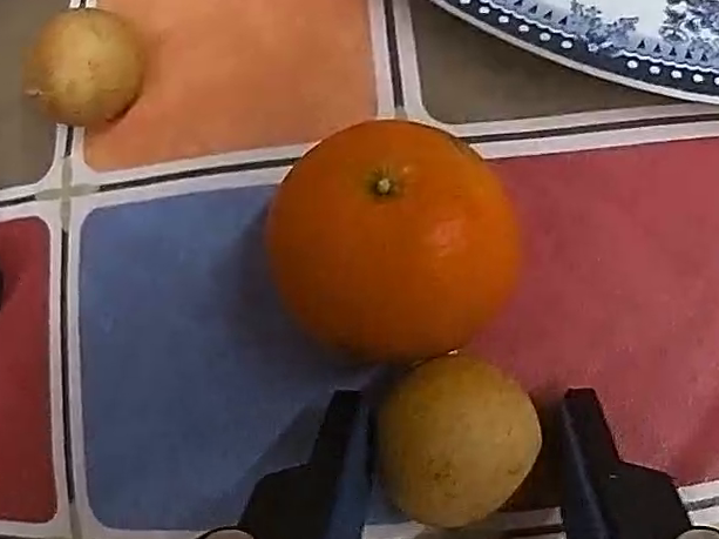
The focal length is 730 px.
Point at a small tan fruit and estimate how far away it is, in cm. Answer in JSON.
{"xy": [458, 439], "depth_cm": 10.2}
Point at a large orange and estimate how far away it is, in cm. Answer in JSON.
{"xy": [394, 236], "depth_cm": 10.5}
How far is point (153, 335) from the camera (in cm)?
13.3
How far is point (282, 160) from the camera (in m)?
0.143
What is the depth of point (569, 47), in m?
0.134
